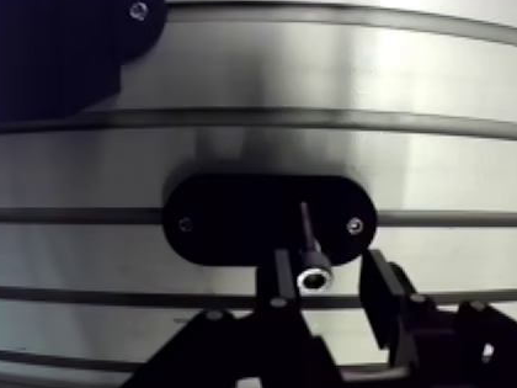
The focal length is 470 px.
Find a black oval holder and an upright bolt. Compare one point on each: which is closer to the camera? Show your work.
Black oval holder: pixel (223, 221), depth ≈ 22.4 cm
Upright bolt: pixel (313, 278), depth ≈ 19.0 cm
Comparison: 19.0 < 22.4
Answer: upright bolt
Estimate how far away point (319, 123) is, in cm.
22.1
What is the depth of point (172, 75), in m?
0.208
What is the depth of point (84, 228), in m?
0.239
